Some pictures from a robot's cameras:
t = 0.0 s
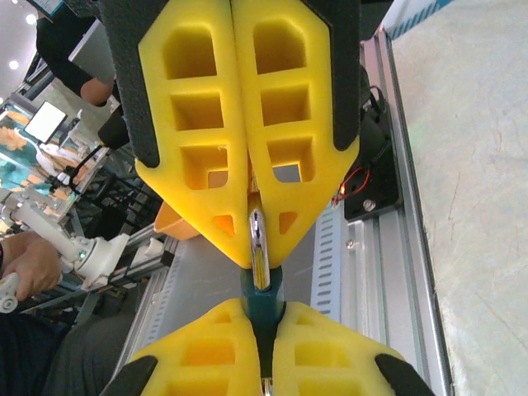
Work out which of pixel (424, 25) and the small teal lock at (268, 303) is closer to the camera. The small teal lock at (268, 303)
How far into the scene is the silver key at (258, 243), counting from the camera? Approximately 7.6 cm
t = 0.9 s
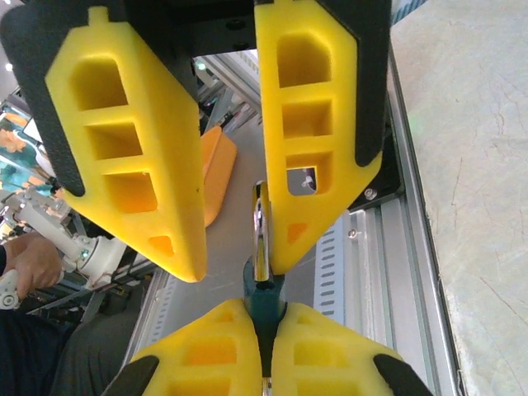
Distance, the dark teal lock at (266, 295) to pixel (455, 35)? Approximately 48.5 cm
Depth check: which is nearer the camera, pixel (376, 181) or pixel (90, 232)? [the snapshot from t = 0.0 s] Pixel (376, 181)
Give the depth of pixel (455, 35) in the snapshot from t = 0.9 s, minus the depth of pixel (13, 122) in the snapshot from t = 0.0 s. -273.8 cm
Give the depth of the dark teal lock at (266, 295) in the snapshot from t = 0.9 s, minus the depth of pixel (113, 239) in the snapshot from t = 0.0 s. -84.2 cm
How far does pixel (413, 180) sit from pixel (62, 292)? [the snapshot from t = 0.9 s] Approximately 285.6 cm
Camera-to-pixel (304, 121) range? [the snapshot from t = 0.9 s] Approximately 7.6 cm
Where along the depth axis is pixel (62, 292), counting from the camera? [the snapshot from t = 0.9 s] Approximately 250.9 cm
